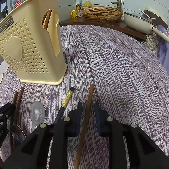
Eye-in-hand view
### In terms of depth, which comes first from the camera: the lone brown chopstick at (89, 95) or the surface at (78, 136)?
The surface at (78, 136) is nearer the lens.

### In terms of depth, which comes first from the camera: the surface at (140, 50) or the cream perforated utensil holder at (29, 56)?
The cream perforated utensil holder at (29, 56) is nearer the lens.

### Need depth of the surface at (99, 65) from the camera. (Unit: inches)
Depth: 7.1 in.

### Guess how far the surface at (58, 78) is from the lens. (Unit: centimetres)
Close to 15.1 cm.

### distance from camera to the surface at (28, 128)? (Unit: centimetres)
About 10.2 cm from the camera.

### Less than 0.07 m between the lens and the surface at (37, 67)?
No.

